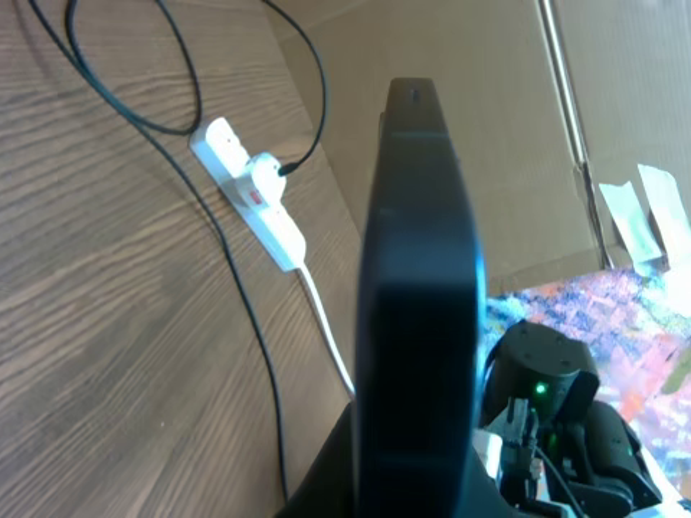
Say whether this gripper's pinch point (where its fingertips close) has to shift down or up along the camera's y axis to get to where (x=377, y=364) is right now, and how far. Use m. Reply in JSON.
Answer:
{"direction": "up", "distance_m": 0.022}

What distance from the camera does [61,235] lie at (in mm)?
349

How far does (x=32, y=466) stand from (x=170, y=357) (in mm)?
132

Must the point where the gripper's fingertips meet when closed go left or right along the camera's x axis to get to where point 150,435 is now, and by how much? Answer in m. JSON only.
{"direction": "left", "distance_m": 0.155}

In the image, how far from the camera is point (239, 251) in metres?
0.548

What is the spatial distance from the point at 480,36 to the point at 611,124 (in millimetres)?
265

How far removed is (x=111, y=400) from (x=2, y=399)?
0.237 ft

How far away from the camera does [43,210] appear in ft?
1.121

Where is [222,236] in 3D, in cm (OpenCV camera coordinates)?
(-13.3, -2.4, 52.3)

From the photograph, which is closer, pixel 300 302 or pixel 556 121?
pixel 300 302

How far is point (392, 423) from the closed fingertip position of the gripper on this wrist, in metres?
0.044

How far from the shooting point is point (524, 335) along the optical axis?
0.339 meters

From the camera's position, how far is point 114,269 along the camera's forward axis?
383 millimetres

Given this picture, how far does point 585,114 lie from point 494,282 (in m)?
0.348

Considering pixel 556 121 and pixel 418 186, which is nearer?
pixel 418 186

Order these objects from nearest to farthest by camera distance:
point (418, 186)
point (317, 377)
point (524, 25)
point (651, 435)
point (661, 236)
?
point (418, 186) → point (317, 377) → point (524, 25) → point (661, 236) → point (651, 435)

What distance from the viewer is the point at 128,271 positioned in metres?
0.394

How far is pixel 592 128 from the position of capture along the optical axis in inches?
29.99

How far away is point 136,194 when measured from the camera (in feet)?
1.398

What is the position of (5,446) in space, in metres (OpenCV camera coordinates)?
(-0.193, 0.107, 0.279)

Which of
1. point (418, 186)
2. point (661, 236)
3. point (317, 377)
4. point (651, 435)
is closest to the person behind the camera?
point (418, 186)

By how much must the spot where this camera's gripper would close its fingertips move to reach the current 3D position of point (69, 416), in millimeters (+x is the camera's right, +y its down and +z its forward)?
(-186, 69, 222)

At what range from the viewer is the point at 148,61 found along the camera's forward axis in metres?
0.493

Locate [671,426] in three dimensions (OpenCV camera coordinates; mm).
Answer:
(717, 370, 967)

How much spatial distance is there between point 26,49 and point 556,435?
49.5cm

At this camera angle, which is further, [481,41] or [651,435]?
[651,435]

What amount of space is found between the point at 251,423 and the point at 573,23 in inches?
29.29
